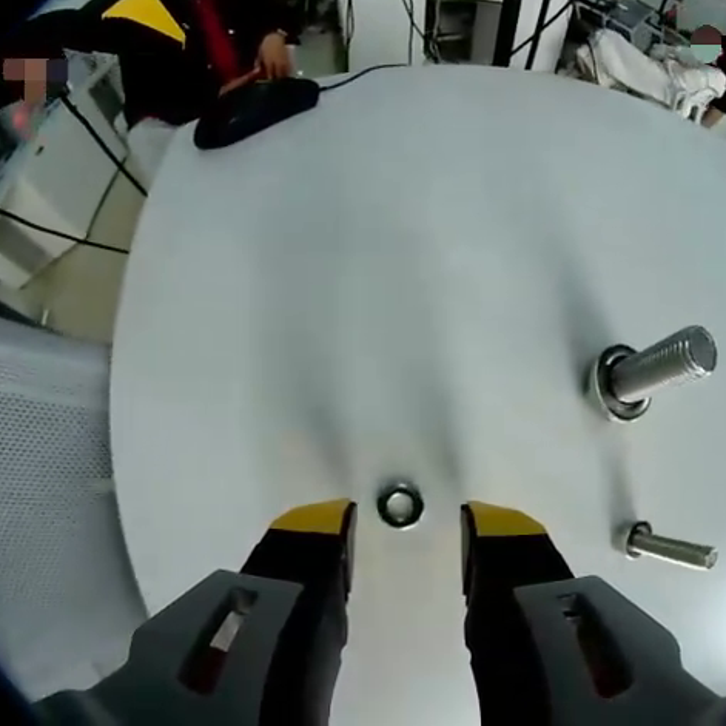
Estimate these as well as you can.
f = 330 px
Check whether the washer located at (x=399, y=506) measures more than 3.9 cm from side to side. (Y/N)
N
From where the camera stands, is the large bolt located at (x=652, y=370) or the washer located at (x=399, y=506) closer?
The large bolt
